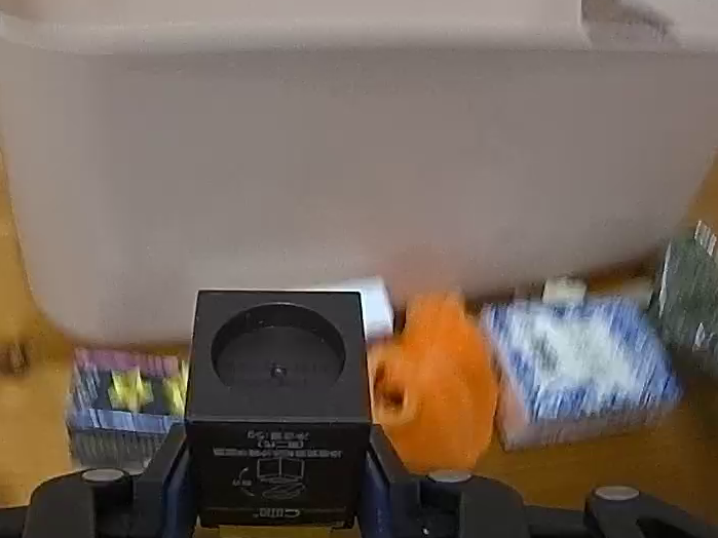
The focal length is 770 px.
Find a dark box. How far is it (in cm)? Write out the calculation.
Pixel: (279, 364)
Opposite edges: (278, 293), (278, 524)
Span in pixels = 524 - 293 = 231 px
Real span ~ 4.4 cm
Depth = focal length * real span / span in pixels = 770 * 4.4 / 231 = 14.7 cm
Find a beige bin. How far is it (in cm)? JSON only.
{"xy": [252, 77], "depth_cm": 18.3}
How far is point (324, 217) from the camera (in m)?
0.223
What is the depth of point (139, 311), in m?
0.234
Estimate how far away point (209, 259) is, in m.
0.224
